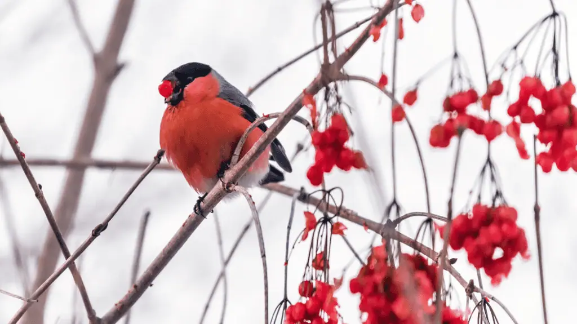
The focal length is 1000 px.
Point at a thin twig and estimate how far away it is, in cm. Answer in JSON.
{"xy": [446, 234], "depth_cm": 62.7}
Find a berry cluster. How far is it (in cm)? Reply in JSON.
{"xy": [488, 238], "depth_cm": 69.6}
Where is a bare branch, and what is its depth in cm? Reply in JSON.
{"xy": [260, 242], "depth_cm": 78.9}
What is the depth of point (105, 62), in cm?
112.0
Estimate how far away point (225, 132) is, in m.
1.17
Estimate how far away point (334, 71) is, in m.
0.71
